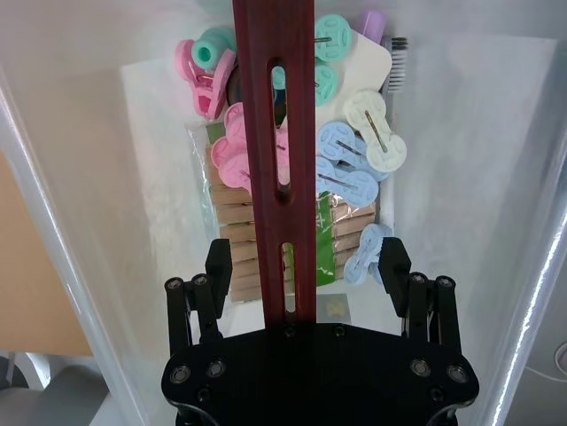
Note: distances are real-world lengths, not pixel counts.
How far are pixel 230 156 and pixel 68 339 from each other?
0.382 metres

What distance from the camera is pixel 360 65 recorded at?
0.707ft

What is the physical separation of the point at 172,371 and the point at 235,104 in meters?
0.169

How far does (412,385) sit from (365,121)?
16.5 centimetres

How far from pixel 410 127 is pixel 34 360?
674 mm

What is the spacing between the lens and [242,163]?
21.8 cm

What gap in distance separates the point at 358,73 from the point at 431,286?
0.455 feet

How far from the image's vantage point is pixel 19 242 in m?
0.372

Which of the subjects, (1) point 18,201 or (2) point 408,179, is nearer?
(2) point 408,179

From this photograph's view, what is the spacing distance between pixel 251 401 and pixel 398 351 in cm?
5.0

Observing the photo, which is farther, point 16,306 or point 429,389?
point 16,306

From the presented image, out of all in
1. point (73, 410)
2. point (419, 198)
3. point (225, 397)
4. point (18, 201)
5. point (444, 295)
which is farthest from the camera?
point (73, 410)

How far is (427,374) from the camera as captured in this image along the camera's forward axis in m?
0.107

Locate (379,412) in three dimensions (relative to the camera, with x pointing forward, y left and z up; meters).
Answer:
(0.097, -0.028, -0.056)

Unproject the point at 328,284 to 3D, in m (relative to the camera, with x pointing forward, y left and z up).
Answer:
(0.304, -0.041, -0.062)

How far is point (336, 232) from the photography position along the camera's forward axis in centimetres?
28.0

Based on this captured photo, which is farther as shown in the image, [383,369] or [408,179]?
[408,179]

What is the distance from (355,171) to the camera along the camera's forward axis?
9.31 inches

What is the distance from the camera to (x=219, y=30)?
22.7 centimetres

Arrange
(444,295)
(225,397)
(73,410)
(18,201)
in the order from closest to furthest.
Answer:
(225,397) < (444,295) < (18,201) < (73,410)

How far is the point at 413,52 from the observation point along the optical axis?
226 mm

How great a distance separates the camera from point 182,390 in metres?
0.104

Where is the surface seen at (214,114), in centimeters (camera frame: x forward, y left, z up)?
(24.5, 4.7, 6.9)
